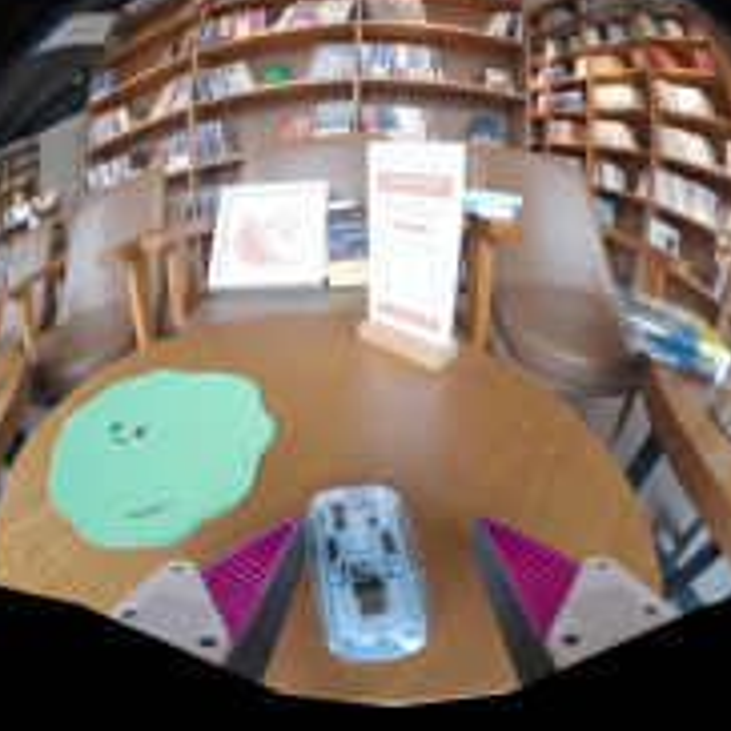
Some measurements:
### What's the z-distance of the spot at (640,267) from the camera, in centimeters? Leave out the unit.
171.8

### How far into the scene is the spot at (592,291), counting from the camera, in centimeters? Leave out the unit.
89.2

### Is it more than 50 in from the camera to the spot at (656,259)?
No.

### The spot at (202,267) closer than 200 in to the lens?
Yes.

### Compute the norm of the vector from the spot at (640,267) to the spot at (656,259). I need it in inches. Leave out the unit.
56.6

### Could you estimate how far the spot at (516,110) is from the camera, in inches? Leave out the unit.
56.6

